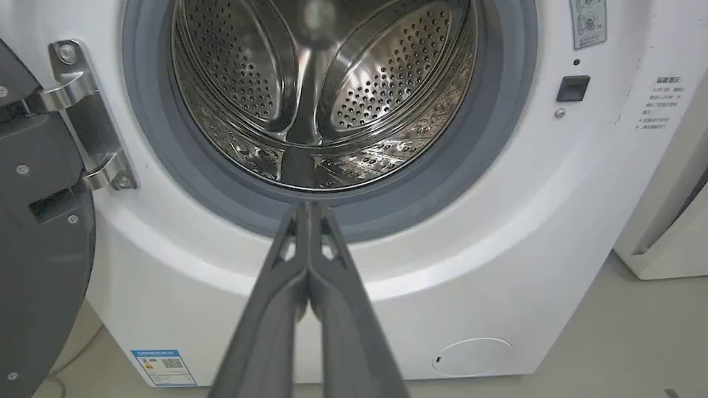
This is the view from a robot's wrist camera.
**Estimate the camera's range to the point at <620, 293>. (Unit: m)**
0.759 m.

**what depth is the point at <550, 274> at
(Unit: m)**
0.441 m.

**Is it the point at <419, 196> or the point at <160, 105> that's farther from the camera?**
The point at <419, 196>.

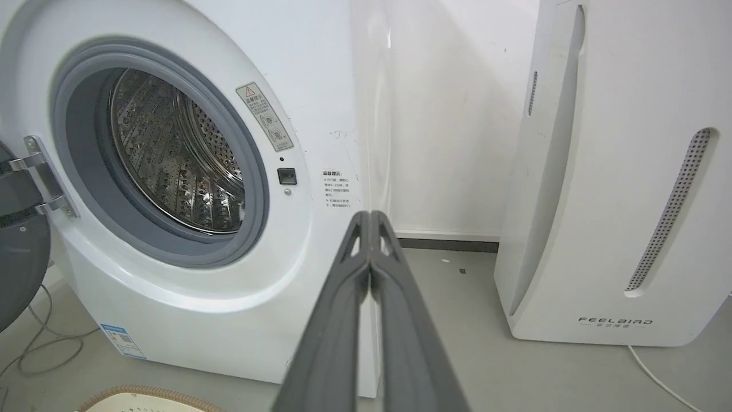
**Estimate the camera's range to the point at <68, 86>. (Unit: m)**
0.351 m.

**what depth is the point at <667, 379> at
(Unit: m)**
0.545 m.

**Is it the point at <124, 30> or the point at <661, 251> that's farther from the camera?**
The point at <661, 251>.

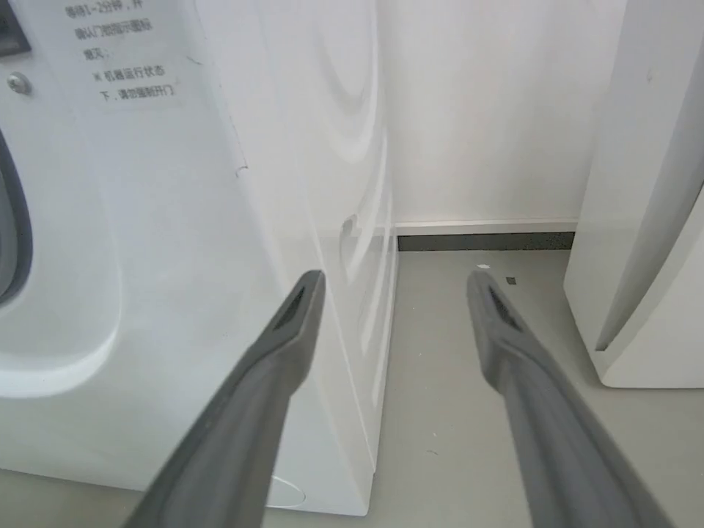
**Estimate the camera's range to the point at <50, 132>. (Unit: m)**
0.177 m.

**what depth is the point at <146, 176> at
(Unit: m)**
0.158 m.

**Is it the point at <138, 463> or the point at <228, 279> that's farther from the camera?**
The point at <138, 463>.

